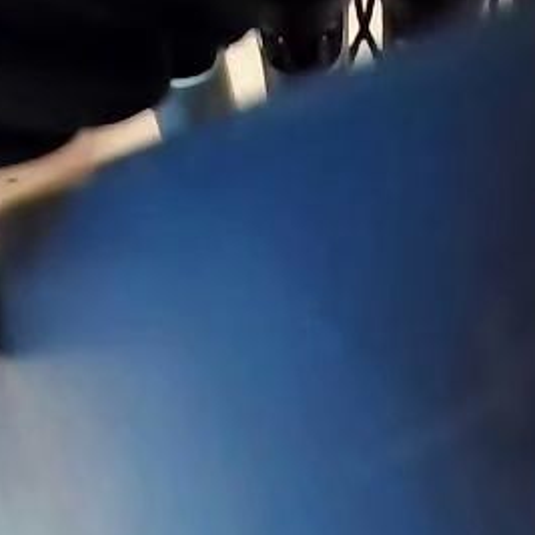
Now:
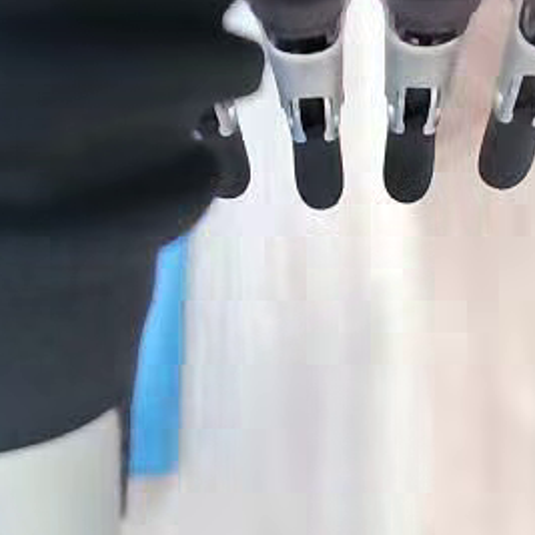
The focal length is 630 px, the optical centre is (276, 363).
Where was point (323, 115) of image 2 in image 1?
moved
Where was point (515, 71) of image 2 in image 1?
moved
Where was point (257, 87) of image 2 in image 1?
moved
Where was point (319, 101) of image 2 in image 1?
moved
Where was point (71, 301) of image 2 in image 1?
on the gripper
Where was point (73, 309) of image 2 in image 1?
on the gripper
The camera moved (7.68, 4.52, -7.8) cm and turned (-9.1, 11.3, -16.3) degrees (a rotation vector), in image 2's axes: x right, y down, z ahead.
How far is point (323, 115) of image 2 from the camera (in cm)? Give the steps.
Same point in image 1: it moved, so can't triangulate
Depth by eye: about 14.2 cm
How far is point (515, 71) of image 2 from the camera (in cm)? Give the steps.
Same point in image 1: it moved, so can't triangulate
Depth by eye: about 12.9 cm
